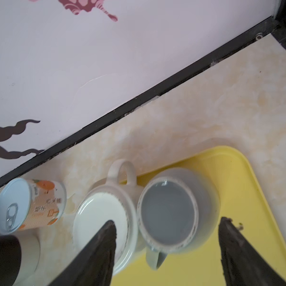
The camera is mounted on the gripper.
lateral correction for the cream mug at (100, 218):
left
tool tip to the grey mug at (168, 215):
0.035 m
